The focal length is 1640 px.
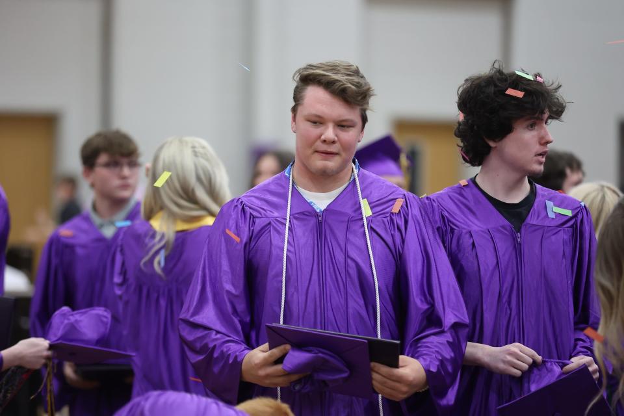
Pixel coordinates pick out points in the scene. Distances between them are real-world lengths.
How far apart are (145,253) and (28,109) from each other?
14936 mm

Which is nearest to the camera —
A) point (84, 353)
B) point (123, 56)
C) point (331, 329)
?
point (331, 329)

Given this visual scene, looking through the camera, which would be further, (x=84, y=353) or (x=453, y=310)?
(x=84, y=353)

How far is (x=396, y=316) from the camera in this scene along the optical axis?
557 centimetres

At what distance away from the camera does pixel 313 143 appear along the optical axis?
5.58 metres

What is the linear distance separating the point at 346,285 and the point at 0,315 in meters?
2.03

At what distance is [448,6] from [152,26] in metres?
4.14

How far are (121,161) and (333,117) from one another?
3947 mm

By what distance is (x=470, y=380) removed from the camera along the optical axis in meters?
6.01

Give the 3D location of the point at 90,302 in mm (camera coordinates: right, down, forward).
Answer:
(-1202, 512, 8867)

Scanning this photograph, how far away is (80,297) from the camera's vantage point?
29.1 feet

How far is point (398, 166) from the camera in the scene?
35.5 ft

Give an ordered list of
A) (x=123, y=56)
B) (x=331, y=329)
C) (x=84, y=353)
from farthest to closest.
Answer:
1. (x=123, y=56)
2. (x=84, y=353)
3. (x=331, y=329)

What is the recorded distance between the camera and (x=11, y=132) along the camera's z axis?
74.9 ft

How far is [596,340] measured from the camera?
15.4 ft

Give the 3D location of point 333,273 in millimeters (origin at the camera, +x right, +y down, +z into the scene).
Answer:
(70, 219, 5441)

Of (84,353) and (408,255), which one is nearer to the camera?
(408,255)

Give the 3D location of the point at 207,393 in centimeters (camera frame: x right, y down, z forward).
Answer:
(-42, 76, 666)

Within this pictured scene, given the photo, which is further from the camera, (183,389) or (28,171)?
(28,171)

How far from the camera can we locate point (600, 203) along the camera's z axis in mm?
7883

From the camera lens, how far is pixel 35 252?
2239cm

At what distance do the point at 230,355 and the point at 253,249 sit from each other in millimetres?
480

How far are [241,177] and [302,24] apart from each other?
6.99ft
